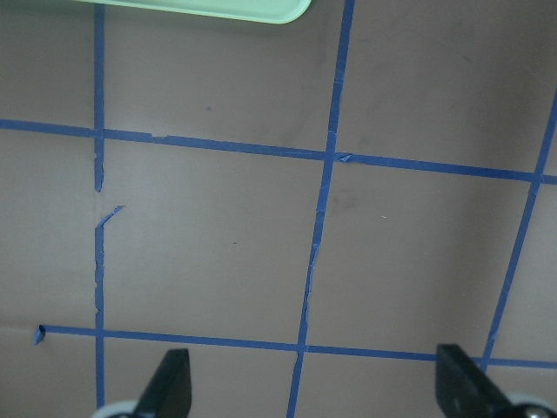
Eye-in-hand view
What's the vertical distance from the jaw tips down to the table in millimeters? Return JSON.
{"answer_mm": 296}

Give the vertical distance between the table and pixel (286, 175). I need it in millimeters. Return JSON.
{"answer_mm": 0}

